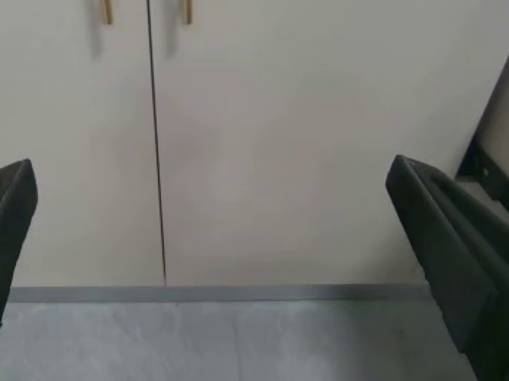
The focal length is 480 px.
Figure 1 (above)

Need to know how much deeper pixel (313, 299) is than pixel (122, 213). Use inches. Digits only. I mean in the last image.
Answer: 10.3
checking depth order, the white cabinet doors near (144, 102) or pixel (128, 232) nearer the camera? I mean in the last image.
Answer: white cabinet doors near (144, 102)
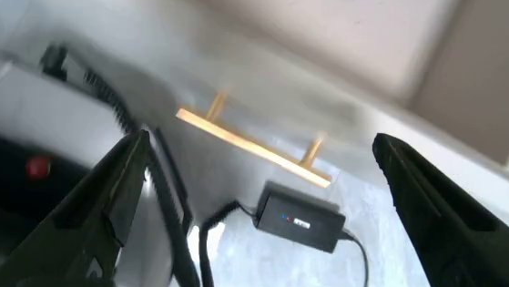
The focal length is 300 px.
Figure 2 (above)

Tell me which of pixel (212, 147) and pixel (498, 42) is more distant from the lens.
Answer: pixel (212, 147)
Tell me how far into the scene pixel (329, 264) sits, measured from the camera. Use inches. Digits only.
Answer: 31.0
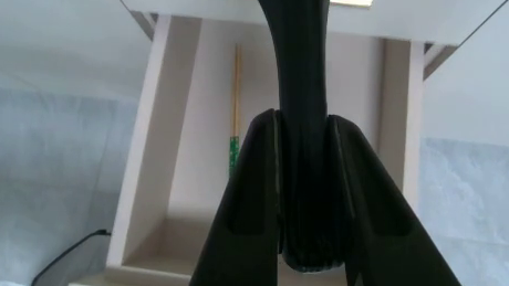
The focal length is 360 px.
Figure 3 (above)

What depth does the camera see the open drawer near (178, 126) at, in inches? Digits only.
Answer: 23.0
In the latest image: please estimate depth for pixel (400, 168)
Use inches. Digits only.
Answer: 17.5
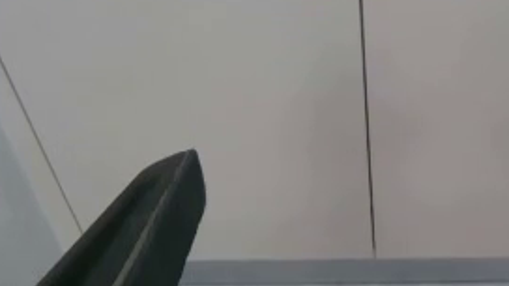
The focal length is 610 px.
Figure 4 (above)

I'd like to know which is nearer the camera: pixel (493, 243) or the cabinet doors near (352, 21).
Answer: cabinet doors near (352, 21)
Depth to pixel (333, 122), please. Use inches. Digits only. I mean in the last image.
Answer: 28.9
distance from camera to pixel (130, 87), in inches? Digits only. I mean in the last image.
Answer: 29.5
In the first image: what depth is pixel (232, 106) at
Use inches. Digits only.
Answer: 22.9
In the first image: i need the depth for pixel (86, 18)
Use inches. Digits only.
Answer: 19.0
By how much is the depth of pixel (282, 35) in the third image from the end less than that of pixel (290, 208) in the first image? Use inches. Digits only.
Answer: 14.6
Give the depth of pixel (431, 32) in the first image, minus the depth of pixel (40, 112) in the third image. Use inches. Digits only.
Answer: -20.0
